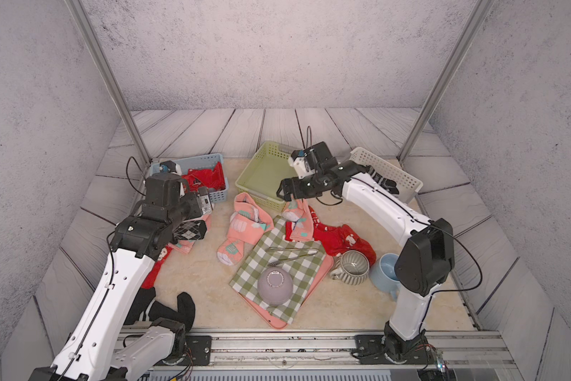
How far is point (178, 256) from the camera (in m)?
0.937
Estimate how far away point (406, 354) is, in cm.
67.5
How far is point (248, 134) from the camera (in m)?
1.173
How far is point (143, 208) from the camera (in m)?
0.518
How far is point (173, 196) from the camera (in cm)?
53.3
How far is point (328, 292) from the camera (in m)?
0.855
